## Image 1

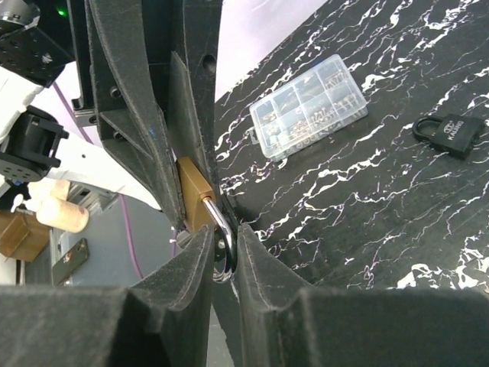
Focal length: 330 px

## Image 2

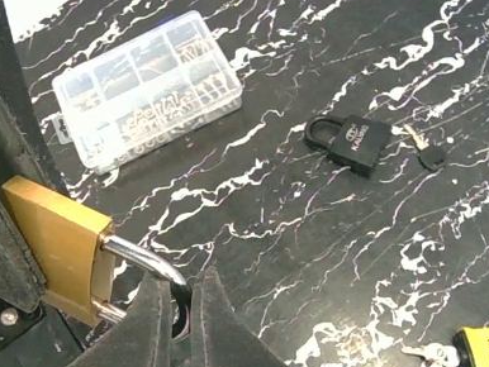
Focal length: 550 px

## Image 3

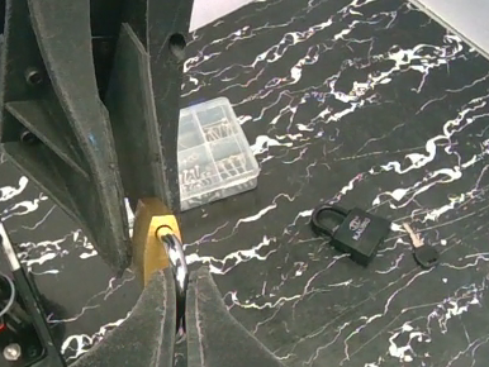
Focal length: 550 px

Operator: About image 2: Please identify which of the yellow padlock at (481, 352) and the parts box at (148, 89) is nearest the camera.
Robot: the yellow padlock
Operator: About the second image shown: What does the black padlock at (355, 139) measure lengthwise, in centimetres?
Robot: approx. 9.0 centimetres
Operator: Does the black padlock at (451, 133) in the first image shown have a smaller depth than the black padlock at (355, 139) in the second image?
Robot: yes
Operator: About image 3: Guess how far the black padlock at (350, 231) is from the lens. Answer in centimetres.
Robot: approx. 63.7 centimetres
